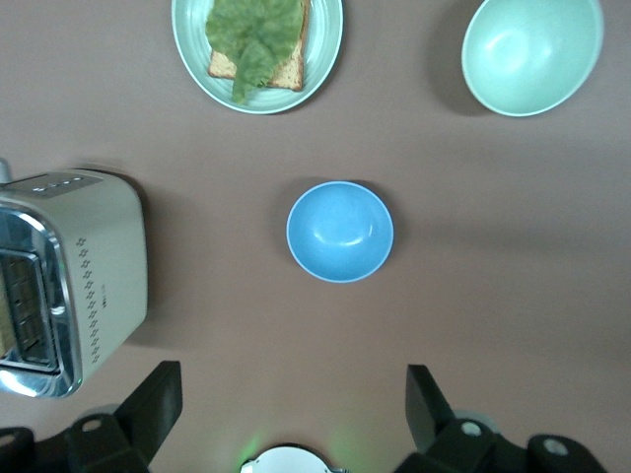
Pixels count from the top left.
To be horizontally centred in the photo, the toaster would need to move right.
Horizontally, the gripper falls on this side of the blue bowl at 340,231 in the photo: left
